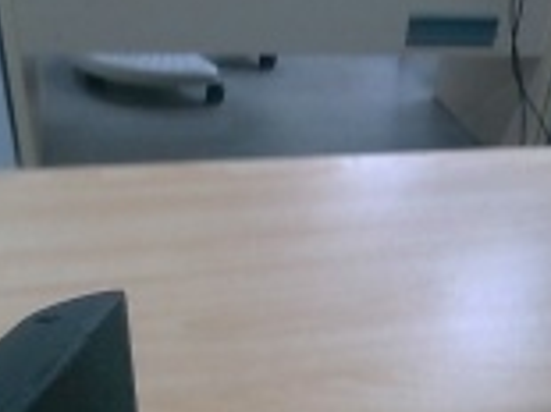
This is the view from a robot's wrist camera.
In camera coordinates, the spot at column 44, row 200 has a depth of 0.49 metres.
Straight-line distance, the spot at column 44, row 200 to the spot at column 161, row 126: 1.52 metres.
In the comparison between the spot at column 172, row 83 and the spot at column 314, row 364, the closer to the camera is the spot at column 314, row 364.
